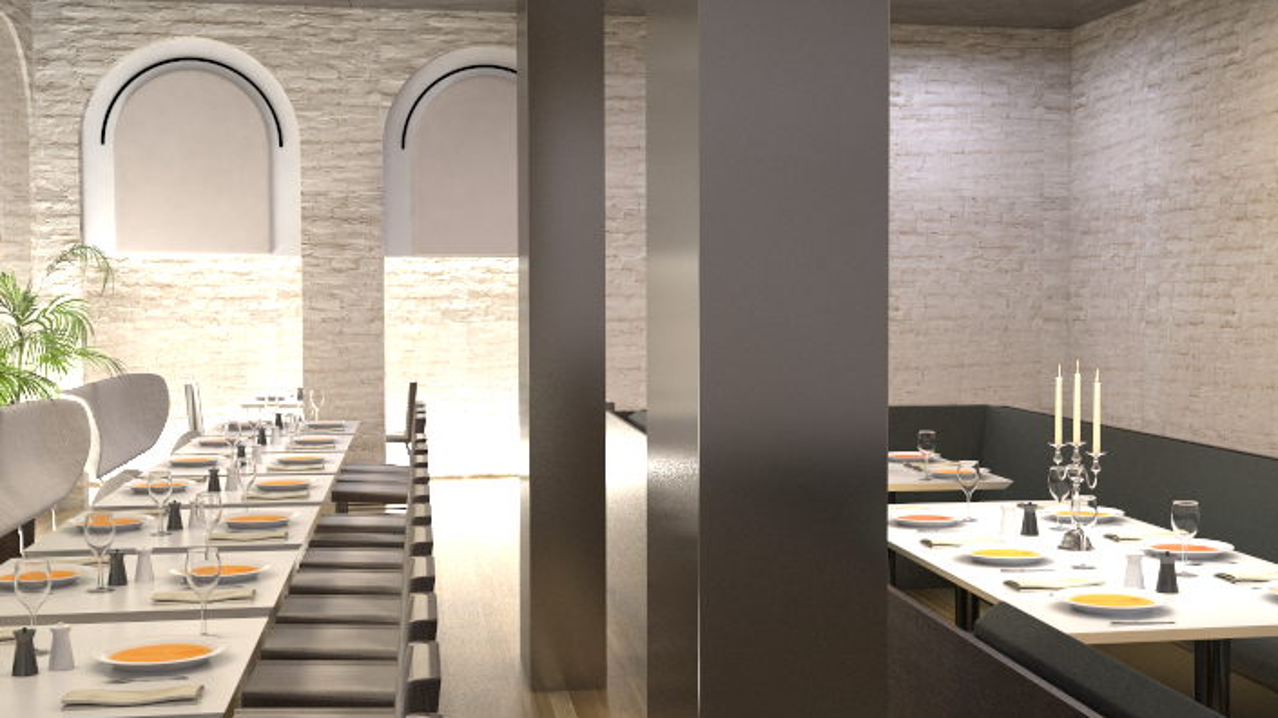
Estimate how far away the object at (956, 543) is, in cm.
564.4
